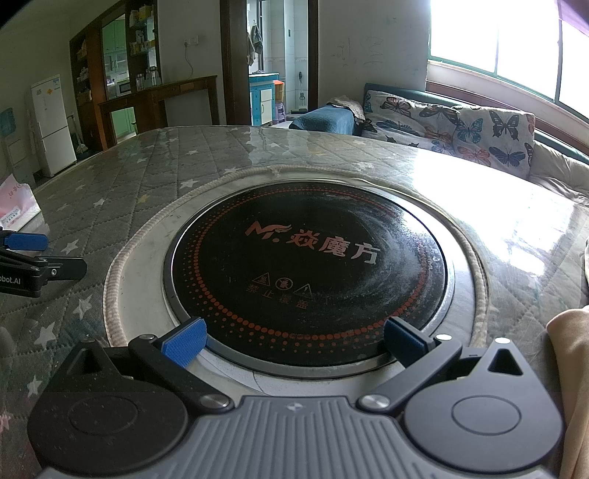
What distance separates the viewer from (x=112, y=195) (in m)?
0.31

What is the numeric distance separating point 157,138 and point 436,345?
664 millimetres

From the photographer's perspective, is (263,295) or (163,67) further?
(163,67)

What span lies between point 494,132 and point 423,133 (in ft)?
1.56

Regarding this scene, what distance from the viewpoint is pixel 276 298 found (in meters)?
0.18

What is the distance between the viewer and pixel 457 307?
0.17m

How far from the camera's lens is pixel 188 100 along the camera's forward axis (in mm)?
2169

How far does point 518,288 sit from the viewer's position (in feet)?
0.58

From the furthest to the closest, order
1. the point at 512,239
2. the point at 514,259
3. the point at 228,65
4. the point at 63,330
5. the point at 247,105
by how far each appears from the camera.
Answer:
the point at 247,105 → the point at 228,65 → the point at 512,239 → the point at 514,259 → the point at 63,330

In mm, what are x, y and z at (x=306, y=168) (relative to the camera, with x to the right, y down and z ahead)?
(16, -114, 343)

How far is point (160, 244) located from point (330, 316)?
0.535 feet

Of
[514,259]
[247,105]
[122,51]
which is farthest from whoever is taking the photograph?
[122,51]

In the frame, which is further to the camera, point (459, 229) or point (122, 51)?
point (122, 51)

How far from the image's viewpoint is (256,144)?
43.7 cm

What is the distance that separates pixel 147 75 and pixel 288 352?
9.130 feet

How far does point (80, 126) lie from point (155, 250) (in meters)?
5.05

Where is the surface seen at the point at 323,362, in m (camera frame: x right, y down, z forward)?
(0.016, 0.057, 0.142)

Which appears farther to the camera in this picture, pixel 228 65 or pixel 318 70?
pixel 228 65

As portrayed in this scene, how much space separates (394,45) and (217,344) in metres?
2.07

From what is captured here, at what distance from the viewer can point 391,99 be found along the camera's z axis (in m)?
1.43

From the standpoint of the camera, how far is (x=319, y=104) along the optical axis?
1.84 m

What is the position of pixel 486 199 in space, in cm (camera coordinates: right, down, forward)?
(26.0, -7.8, 30.0)

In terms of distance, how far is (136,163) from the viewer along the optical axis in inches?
16.16
